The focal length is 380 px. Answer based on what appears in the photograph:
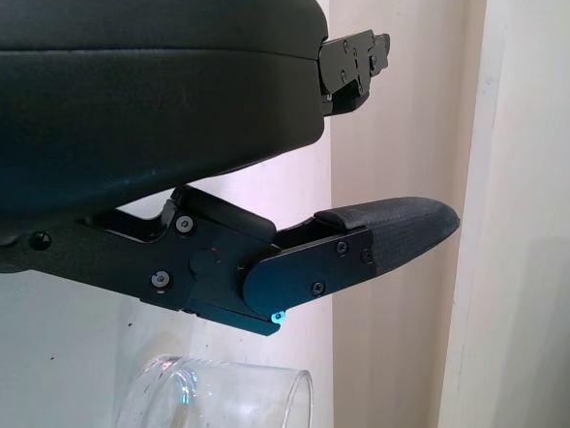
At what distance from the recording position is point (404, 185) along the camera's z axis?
19.87 inches

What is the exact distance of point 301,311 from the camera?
389 millimetres

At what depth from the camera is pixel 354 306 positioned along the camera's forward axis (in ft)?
1.85

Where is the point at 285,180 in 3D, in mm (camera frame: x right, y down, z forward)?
(1, -30, 339)

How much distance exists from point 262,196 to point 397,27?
317 mm

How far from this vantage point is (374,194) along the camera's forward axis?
1.696 feet

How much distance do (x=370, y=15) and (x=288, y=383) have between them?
0.46 metres

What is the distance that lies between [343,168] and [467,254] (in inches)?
7.50

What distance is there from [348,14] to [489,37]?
0.579 feet

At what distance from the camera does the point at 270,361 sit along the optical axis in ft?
1.02

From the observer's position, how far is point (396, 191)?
509 mm

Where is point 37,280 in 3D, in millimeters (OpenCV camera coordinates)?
(-81, 22, 123)

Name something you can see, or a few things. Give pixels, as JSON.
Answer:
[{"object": "cup", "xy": [213, 414]}]

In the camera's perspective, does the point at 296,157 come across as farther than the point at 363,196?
No

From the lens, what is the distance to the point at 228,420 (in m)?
0.15

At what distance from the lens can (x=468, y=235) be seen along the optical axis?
430 mm
